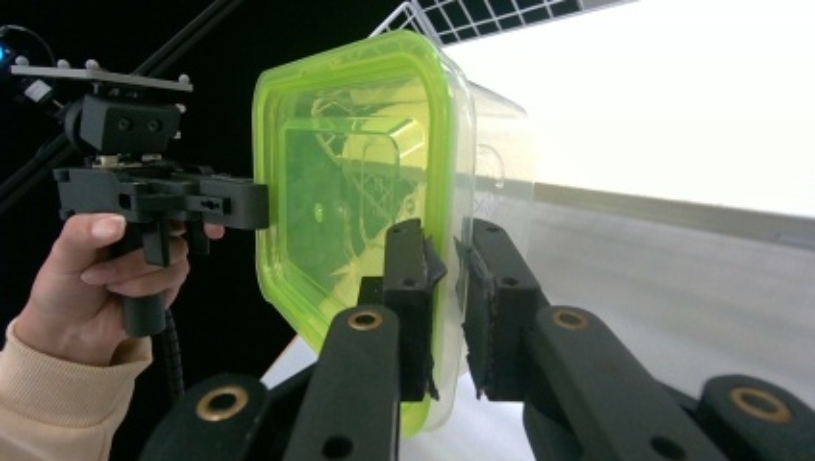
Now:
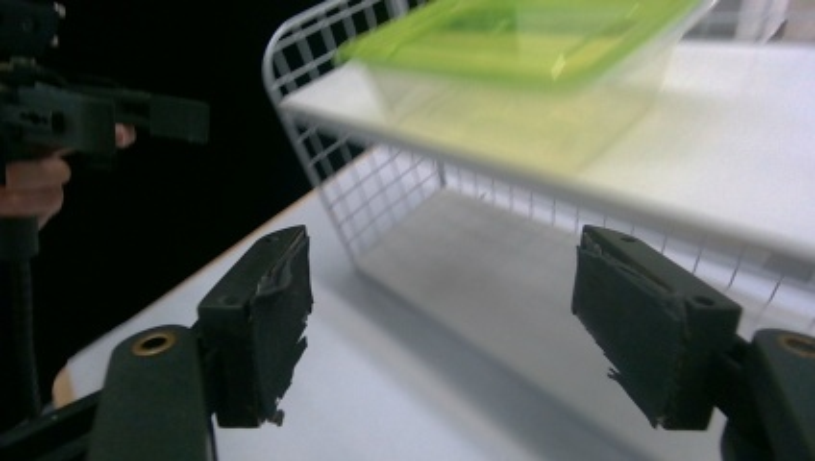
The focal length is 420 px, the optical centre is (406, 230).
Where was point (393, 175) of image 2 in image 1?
hidden
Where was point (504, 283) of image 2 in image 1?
[606, 280]
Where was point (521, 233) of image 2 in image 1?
[613, 219]
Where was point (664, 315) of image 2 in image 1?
on the gripper
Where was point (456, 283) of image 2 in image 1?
[554, 289]
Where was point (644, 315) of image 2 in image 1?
on the gripper
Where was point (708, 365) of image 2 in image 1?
on the gripper
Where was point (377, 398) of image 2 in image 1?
[499, 425]
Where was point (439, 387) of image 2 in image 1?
hidden
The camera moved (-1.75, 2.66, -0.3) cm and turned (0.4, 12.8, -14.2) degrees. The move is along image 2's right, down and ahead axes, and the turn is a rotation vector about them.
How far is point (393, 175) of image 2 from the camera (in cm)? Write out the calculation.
Match in image 1: hidden, so can't triangulate
Depth: about 57.9 cm
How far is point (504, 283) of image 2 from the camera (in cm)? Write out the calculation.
Match in image 1: (606, 280)
Lens distortion: small
Corrected for the turn = (606, 280) rotated by (-0.4, -12.8, 14.2) degrees = (484, 312)
Disparity in y = 312 - 283 = 29 px
Pixels from centre = 312 - 230 = 82 px
Depth = (focal length * move down - pixels from centre * move ahead) / disparity = (420 * 2.66 - 82 * (-0.3)) / 29 = (1117.2 - (-24.6)) / 29 = 1141.8 / 29 = 39.4 cm
